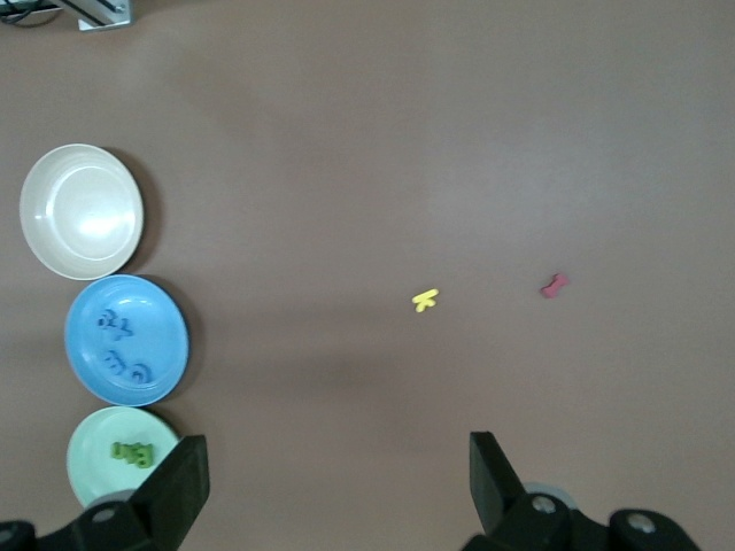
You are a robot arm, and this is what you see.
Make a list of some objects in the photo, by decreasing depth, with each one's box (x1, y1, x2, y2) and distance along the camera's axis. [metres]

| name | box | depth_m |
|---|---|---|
| white plate | [67, 406, 179, 507] | 0.696 |
| blue plate | [65, 276, 188, 406] | 0.670 |
| white plate | [20, 145, 144, 280] | 0.663 |
| pink bone-shaped toy | [541, 273, 570, 298] | 0.567 |

